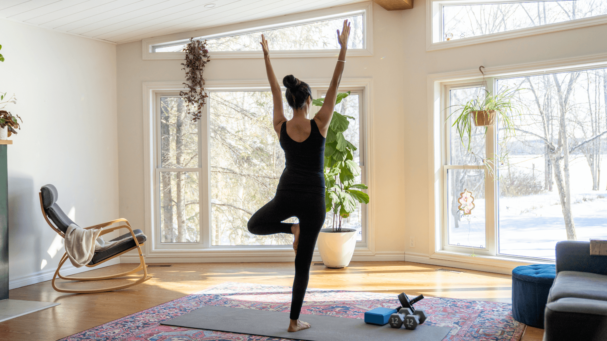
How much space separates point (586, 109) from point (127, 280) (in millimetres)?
4550

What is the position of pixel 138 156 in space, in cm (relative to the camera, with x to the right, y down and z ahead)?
(-190, -16, 529)

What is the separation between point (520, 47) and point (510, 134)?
849 mm

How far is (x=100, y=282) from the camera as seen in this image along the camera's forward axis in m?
4.32

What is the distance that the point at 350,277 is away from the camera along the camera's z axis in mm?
4391

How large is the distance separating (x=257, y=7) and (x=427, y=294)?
325cm

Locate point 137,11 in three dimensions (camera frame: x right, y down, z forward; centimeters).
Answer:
(-158, -152, 436)

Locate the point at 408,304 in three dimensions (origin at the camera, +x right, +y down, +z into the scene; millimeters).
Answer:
(669, 857, 2938)

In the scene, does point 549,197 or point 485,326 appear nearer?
point 485,326

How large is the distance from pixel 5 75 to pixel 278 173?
2801mm

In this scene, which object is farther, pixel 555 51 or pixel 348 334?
pixel 555 51

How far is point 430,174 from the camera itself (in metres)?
4.95

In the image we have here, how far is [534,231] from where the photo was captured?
4473 millimetres

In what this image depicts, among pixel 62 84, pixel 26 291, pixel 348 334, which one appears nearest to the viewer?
pixel 348 334

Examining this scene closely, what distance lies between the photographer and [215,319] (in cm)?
304

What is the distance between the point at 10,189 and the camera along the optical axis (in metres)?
4.14

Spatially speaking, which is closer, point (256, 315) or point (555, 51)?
point (256, 315)

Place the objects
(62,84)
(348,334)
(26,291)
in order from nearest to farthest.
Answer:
(348,334), (26,291), (62,84)

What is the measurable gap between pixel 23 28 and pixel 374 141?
3.68 m

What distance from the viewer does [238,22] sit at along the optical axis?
17.2 feet

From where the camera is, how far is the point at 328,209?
4.65 metres

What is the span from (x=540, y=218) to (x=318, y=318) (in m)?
2.66

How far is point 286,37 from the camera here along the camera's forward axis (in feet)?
17.3
